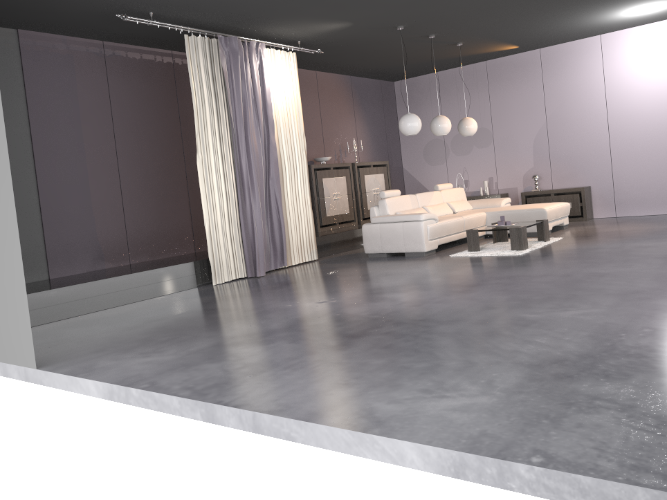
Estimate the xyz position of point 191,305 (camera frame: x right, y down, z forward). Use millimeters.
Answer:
(-1336, 518, 5814)

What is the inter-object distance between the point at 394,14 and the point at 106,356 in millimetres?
5352

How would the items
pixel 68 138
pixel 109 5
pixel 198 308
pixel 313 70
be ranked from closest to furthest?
pixel 198 308, pixel 109 5, pixel 68 138, pixel 313 70

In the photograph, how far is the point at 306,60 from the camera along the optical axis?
31.0 ft

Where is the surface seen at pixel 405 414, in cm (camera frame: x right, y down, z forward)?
(29, 66, 250)

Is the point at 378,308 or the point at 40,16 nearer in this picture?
the point at 378,308

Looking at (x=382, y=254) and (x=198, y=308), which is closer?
(x=198, y=308)

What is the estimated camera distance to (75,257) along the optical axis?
6.95 m

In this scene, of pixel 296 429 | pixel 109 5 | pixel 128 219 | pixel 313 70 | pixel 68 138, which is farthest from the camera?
pixel 313 70

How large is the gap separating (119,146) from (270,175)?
185 cm

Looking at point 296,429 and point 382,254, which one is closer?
point 296,429

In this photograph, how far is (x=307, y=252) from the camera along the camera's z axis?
8.27 meters

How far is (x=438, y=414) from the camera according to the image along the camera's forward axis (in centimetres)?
247

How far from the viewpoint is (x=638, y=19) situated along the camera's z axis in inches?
354

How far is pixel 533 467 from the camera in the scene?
6.42 feet

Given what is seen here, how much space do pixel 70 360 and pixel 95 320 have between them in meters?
1.51

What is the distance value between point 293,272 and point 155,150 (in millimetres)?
2385

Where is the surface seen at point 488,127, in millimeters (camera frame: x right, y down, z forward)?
(2868, -2260, 11177)

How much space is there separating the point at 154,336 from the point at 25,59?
12.7ft

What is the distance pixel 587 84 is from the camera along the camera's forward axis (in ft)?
32.8

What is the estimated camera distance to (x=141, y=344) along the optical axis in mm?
4344

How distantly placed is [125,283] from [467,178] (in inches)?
286

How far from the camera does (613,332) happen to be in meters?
3.33
